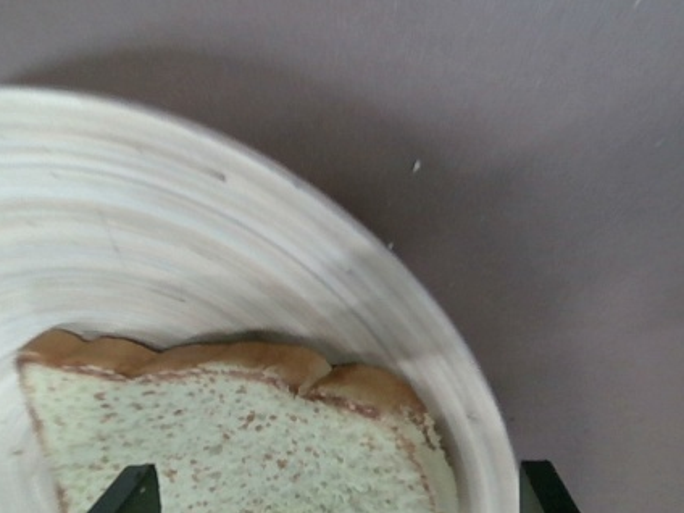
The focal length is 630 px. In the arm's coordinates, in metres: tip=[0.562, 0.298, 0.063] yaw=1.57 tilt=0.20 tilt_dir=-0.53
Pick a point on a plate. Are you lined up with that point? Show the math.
Plate: pixel (28, 212)
Spot straight below the gripper: (351, 428)
Gap right in the picture ≈ -0.100 m
Gap up in the picture ≈ 0.062 m
Picture right, in the arm's axes = (cos(yaw), sin(yaw)) = (cos(1.57), sin(1.57)) = (0.001, 1.000)
Picture up, in the arm's axes = (-sin(yaw), cos(yaw)) = (-1.000, 0.001)
Move = gap right × picture right + gap up × picture up = -0.100 × (0.001, 1.000) + 0.062 × (-1.000, 0.001) = (-0.062, -0.100) m
New position = tip + move = (0.562, 0.298) + (-0.062, -0.100) = (0.500, 0.198) m
Distance to move = √((-0.062)² + (-0.100)²) = 0.118 m
Lined up (within 0.02 m)? 0.118 ≥ 0.02, so no
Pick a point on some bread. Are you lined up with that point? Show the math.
Bread: pixel (307, 486)
Spot straight below the gripper: (351, 428)
Gap right in the picture ≈ -0.015 m
Gap up in the picture ≈ -0.024 m
Picture right, in the arm's axes = (cos(yaw), sin(yaw)) = (cos(1.57), sin(1.57)) = (0.001, 1.000)
Picture up, in the arm's axes = (-sin(yaw), cos(yaw)) = (-1.000, 0.001)
Move = gap right × picture right + gap up × picture up = -0.015 × (0.001, 1.000) + (-0.024) × (-1.000, 0.001) = (0.024, -0.015) m
New position = tip + move = (0.562, 0.298) + (0.024, -0.015) = (0.586, 0.283) m
Distance to move = √(0.024² + (-0.015)²) = 0.028 m
Lined up (within 0.02 m)? 0.028 ≥ 0.02, so no
